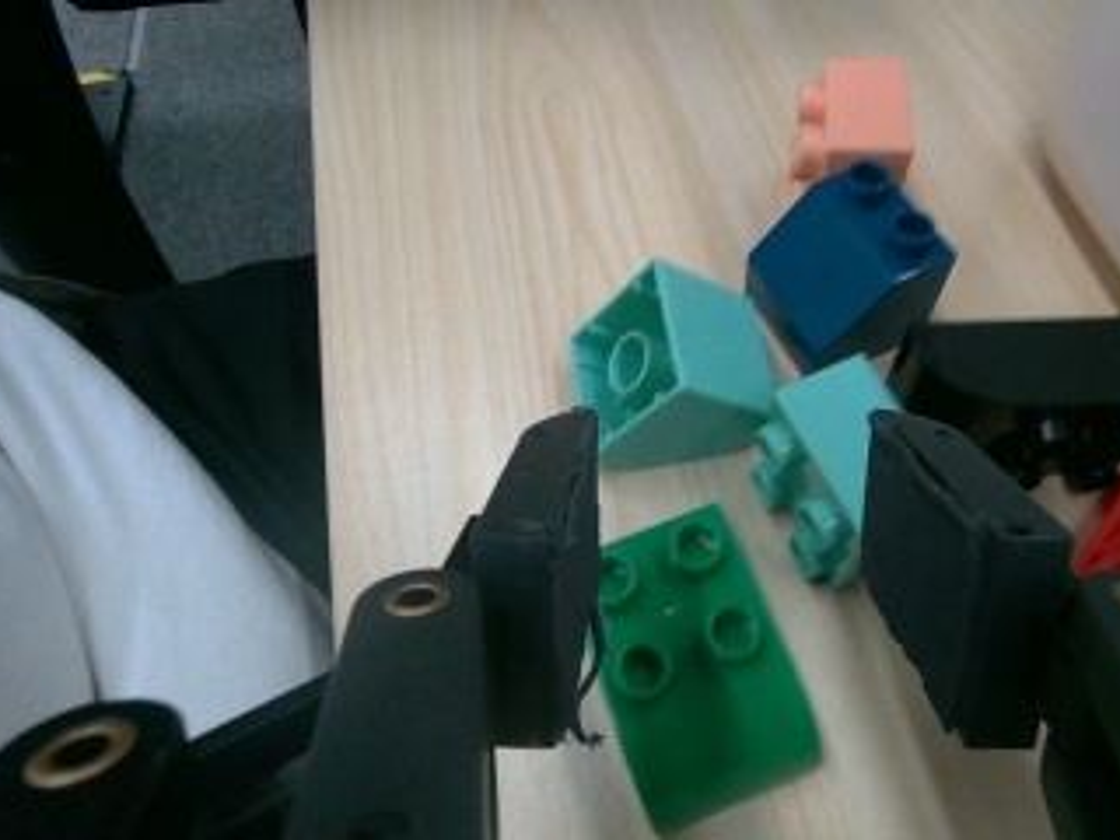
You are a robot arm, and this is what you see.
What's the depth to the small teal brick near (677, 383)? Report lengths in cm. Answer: 15.2
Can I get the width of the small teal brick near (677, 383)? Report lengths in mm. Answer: 41
